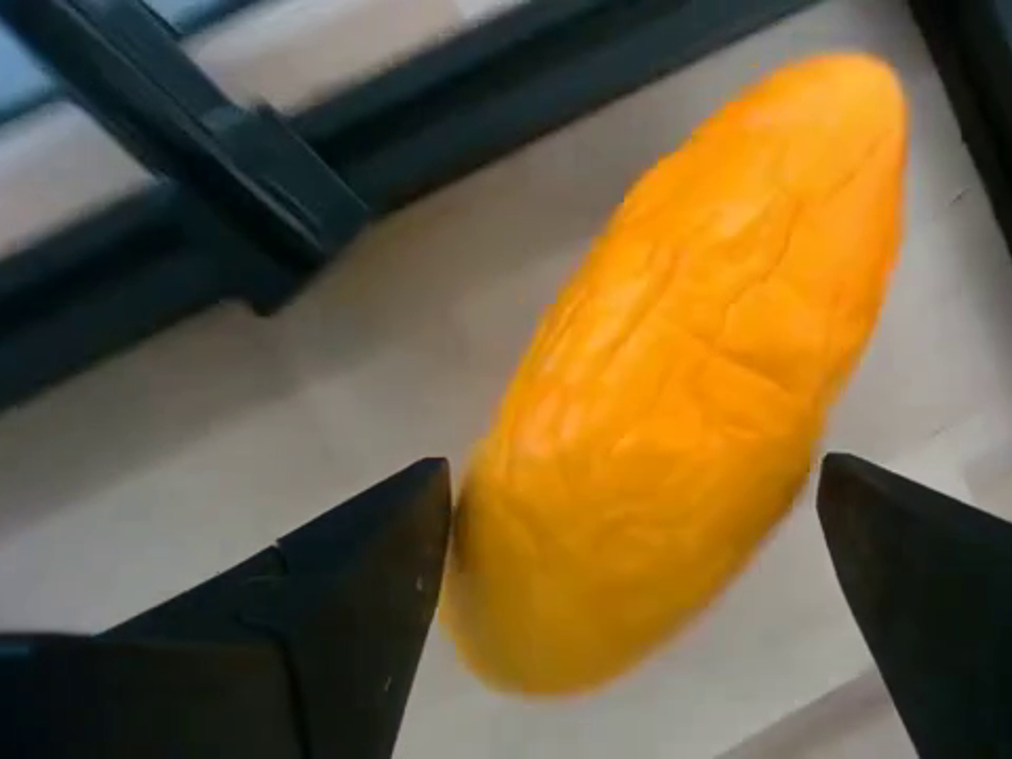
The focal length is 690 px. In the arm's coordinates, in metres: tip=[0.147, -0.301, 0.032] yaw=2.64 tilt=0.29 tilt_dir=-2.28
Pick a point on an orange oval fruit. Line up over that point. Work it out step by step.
Orange oval fruit: at (677, 401)
Spot straight below the gripper: (652, 493)
Error right in the picture ~ 0.001 m
Error up in the picture ~ 0.017 m
Picture right, in the arm's axes = (cos(yaw), sin(yaw)) = (cos(2.64), sin(2.64)) = (-0.877, 0.481)
Picture up, in the arm's axes = (-sin(yaw), cos(yaw)) = (-0.481, -0.877)
Move = error right * picture right + error up * picture up = 0.001 * (-0.877, 0.481) + 0.017 * (-0.481, -0.877) = (-0.009, -0.014) m
New position = tip + move = (0.147, -0.301) + (-0.009, -0.014) = (0.138, -0.315) m
Distance to move = sqrt((-0.009)**2 + (-0.014)**2) = 0.017 m
Lined up before moving (within 0.02 m)? 0.017 < 0.02, so yes
